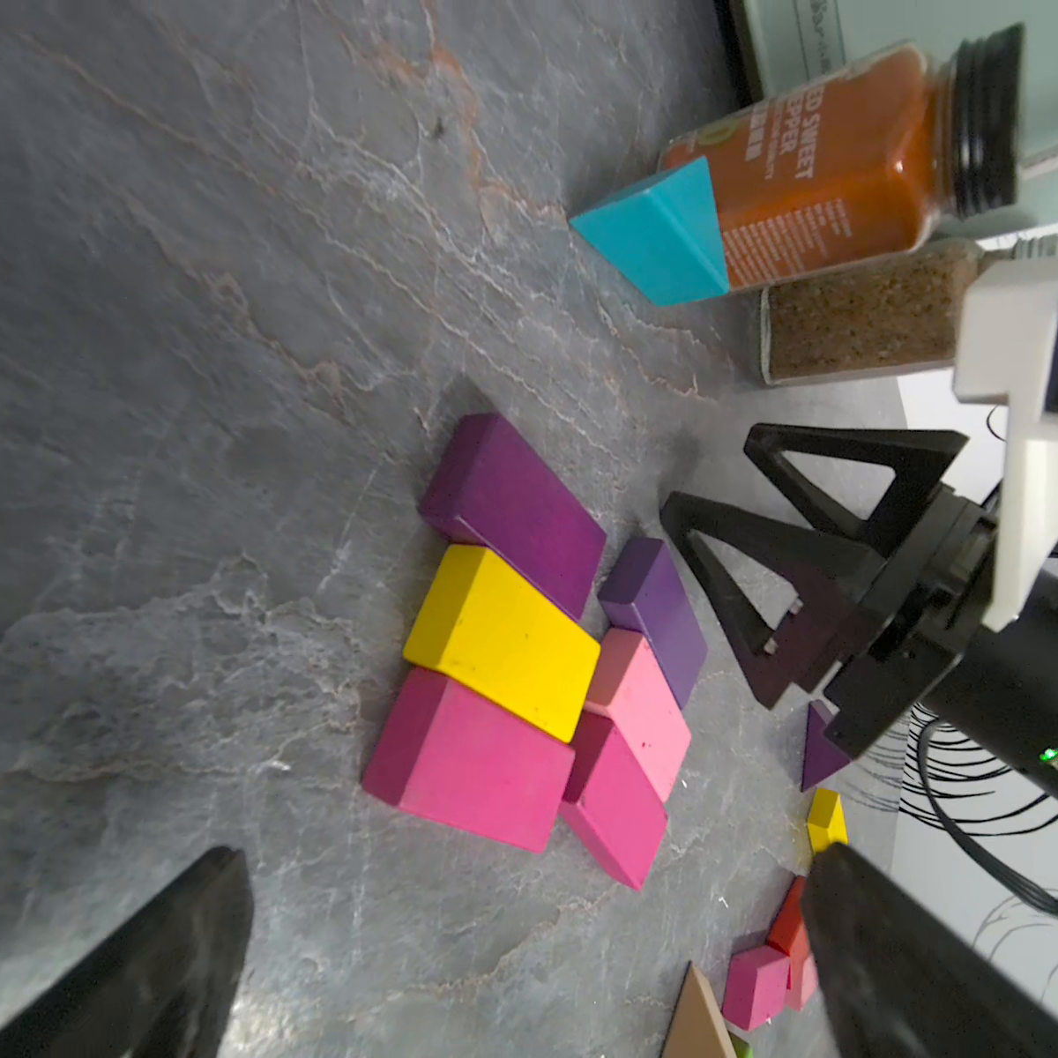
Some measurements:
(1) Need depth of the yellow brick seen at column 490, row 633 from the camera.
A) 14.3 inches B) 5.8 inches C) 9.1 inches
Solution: B)
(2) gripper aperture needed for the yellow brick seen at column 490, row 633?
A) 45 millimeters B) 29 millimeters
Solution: B)
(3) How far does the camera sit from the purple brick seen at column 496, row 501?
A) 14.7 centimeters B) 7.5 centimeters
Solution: A)
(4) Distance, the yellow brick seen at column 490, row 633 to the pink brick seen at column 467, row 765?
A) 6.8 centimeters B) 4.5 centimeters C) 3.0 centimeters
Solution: C)
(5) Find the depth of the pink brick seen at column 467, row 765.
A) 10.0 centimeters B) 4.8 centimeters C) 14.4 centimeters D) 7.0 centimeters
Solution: C)
